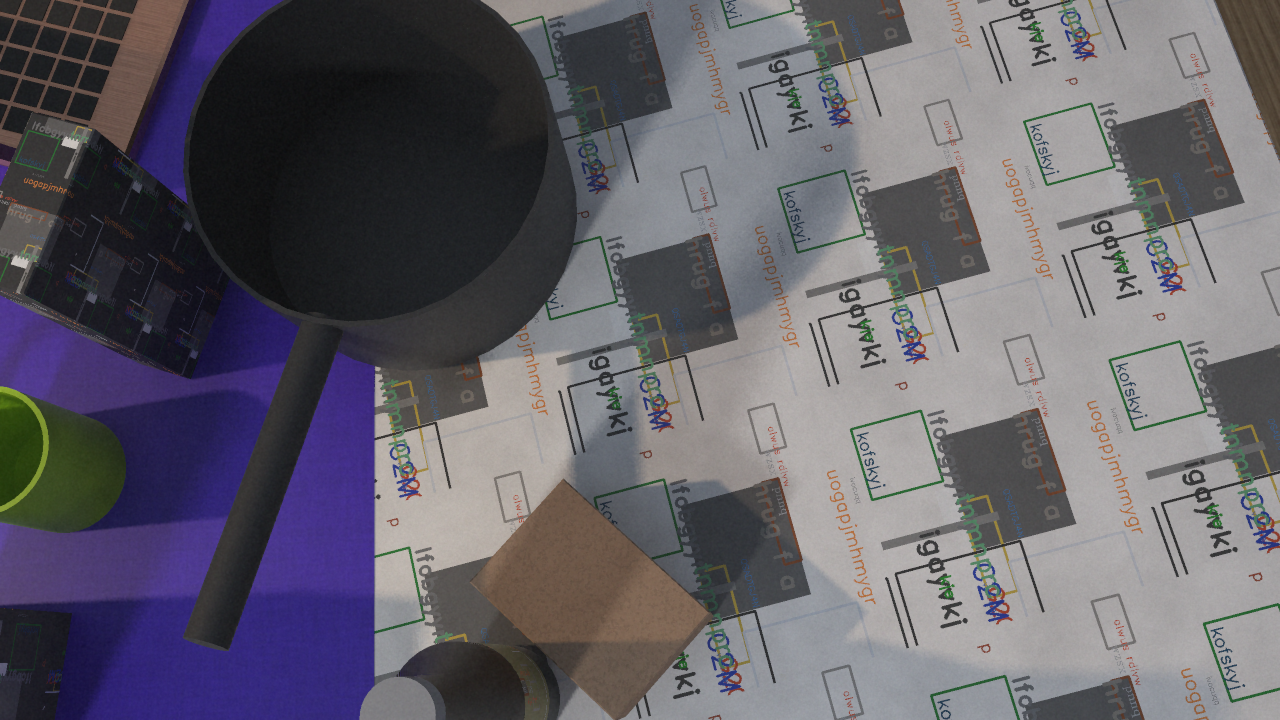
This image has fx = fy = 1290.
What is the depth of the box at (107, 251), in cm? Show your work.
Physical size ≈ 9.0 cm
Opposite edges: (71, 329), (146, 172)
Size in pixels = √((146 - 71)² + (329 - 172)²) = 174 px
Distance = focal length · physical size / size in pixels = 1290 · 9.0 / 174 = 66.7 cm
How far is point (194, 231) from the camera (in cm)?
73.5
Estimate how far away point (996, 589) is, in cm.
71.4
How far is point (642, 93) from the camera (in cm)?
79.9
